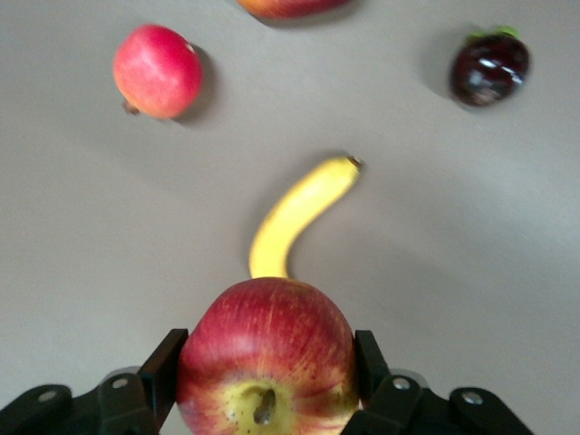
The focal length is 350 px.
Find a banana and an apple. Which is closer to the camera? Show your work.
Banana: pixel (323, 186), depth ≈ 34.6 cm
Apple: pixel (266, 367), depth ≈ 11.5 cm
Comparison: 11.5 < 34.6
Closer: apple
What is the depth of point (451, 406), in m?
0.103
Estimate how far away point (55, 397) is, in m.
0.101
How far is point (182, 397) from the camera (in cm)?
12.5
